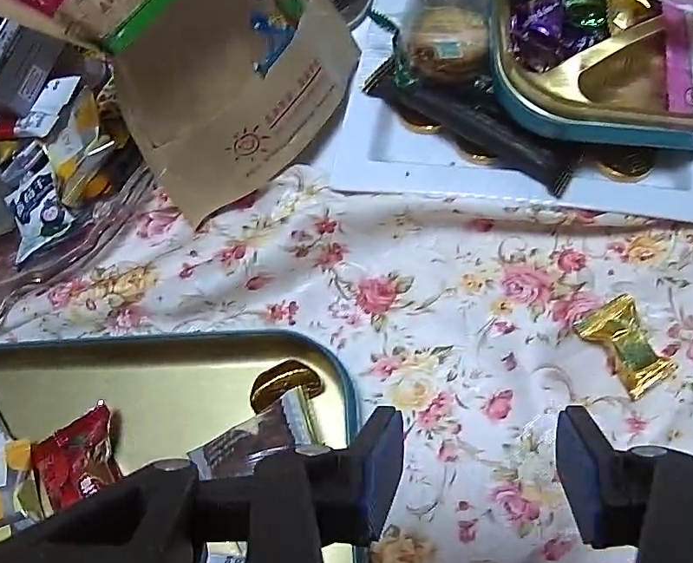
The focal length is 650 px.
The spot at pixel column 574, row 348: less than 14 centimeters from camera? No.
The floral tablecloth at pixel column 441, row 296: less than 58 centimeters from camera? Yes.
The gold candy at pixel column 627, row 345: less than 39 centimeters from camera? Yes.
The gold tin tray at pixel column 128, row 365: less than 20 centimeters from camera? No.
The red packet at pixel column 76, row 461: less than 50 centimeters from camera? Yes.
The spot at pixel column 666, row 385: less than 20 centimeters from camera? No.
